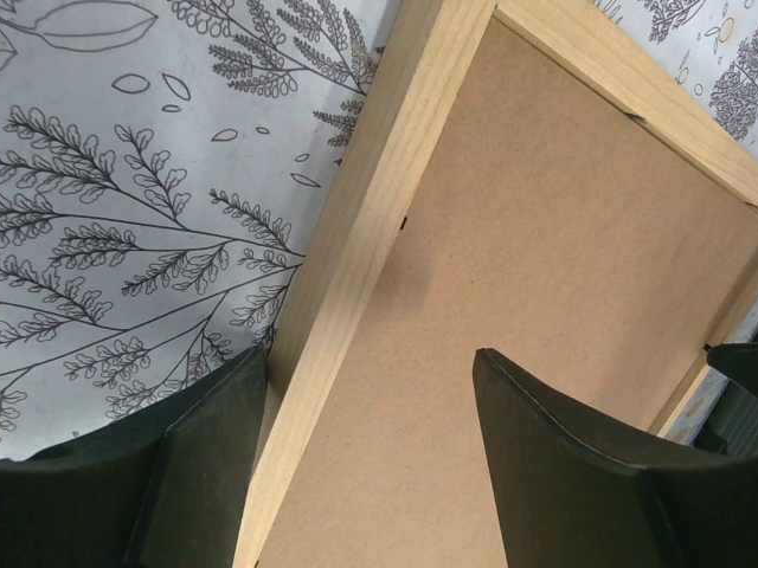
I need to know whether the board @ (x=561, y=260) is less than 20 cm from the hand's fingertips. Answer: Yep
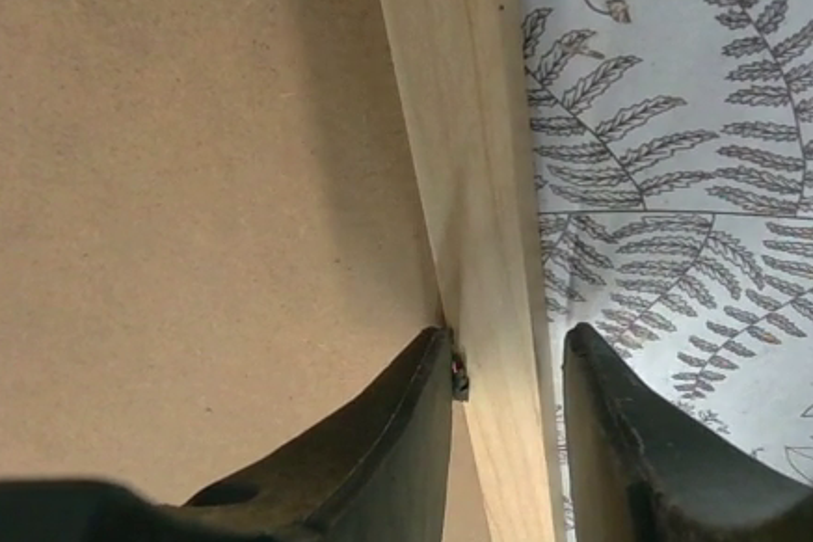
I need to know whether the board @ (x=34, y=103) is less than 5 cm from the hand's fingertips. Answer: Nope
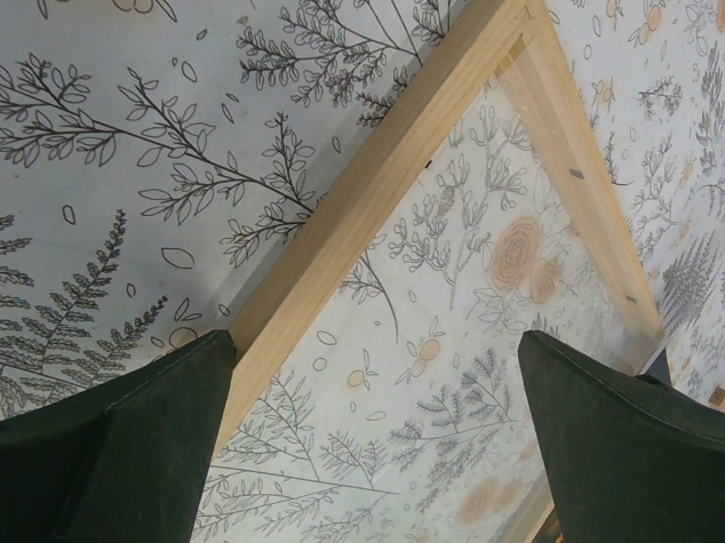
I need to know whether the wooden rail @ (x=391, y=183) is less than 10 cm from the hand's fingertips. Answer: Yep
